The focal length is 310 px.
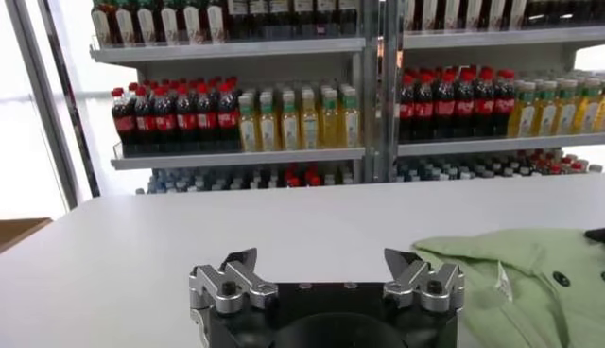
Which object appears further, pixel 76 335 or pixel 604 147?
pixel 604 147

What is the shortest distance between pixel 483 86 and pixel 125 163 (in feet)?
4.18

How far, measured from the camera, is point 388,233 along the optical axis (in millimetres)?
419

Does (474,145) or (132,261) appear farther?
(474,145)

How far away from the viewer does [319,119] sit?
1110 millimetres

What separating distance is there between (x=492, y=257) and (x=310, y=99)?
822mm

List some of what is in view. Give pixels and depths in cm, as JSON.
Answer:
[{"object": "shirt", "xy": [529, 283], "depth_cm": 31.1}]

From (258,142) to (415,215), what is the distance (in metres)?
0.74

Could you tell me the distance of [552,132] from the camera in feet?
3.68

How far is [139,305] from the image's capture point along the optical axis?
0.31 m

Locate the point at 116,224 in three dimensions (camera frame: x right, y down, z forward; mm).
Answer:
(-282, 69, 470)

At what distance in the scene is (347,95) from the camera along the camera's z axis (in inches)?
41.88

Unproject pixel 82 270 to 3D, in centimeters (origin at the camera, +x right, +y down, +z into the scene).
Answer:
(-26.1, 10.9, 36.6)

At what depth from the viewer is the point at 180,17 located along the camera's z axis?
996 millimetres

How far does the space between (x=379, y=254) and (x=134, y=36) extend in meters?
1.05

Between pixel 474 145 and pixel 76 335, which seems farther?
pixel 474 145

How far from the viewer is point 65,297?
1.069 ft

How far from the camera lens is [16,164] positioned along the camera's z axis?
1.80 metres
